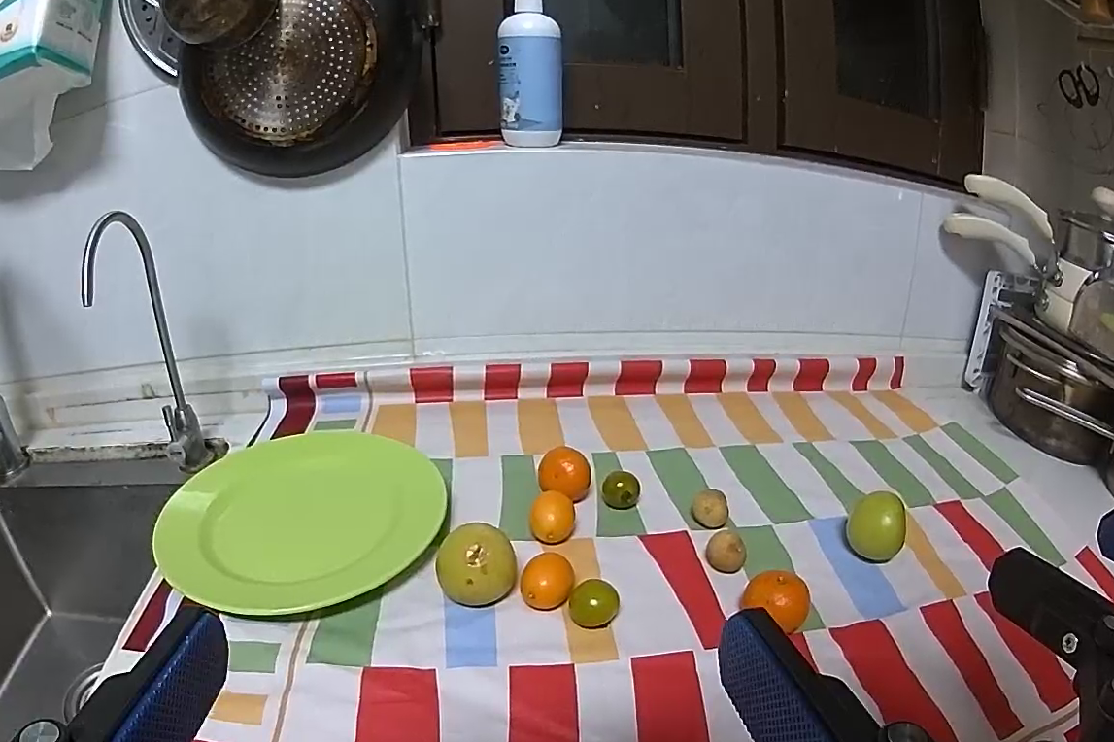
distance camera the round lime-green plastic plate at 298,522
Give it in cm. 42.9 centimeters
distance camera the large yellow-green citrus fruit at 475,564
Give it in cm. 33.5 centimeters
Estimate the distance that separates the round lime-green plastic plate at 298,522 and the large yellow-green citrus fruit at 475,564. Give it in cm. 16.2 centimeters
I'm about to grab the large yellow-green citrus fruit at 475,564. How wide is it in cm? 4.7 centimeters
